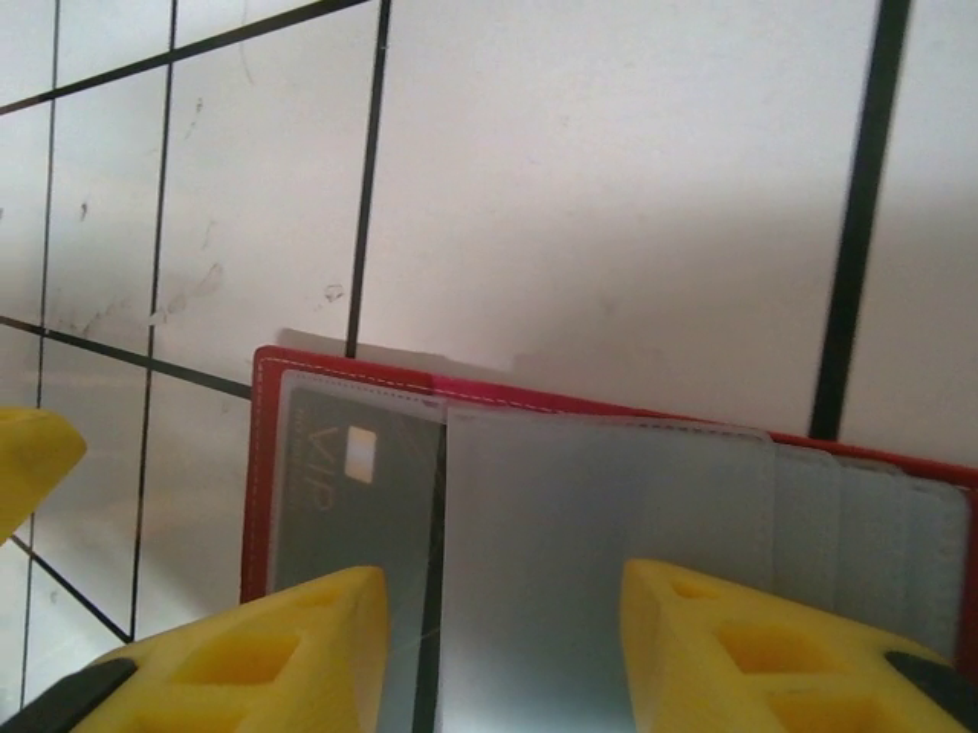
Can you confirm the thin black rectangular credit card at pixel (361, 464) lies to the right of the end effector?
No.
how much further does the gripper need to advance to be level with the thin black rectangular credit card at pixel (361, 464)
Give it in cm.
4.2 centimeters.
